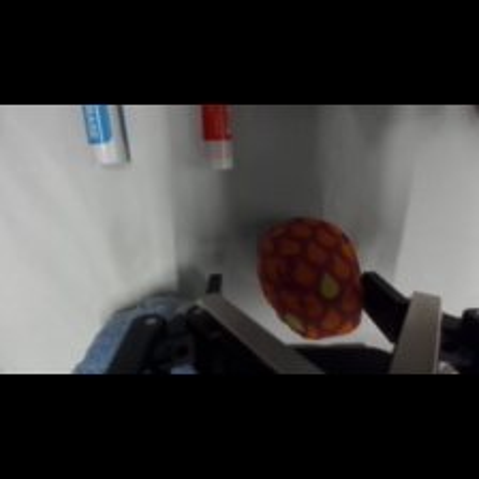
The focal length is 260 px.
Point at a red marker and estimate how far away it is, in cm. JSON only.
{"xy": [217, 129], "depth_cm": 13.4}
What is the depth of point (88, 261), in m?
0.170
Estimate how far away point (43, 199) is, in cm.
15.7
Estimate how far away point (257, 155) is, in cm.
15.2
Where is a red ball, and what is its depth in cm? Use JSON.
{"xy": [311, 272], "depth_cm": 12.5}
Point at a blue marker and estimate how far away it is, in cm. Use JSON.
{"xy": [103, 122], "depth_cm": 13.2}
